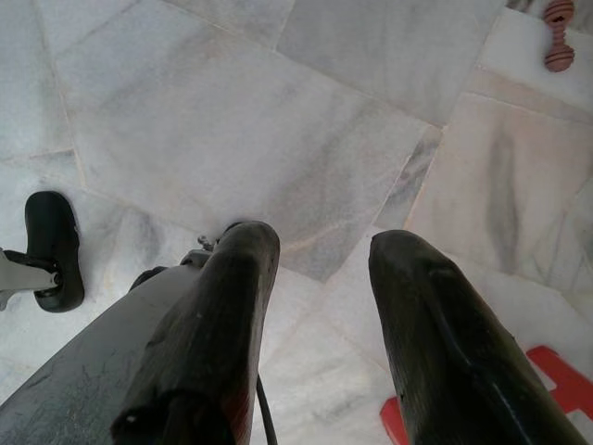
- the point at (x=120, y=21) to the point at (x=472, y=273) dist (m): 0.741
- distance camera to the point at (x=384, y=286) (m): 0.088
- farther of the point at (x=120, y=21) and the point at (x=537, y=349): point at (x=537, y=349)
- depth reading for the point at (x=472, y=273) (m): 0.684
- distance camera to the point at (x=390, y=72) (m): 0.638
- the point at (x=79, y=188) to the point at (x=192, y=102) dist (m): 0.237
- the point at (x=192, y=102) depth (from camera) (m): 0.619
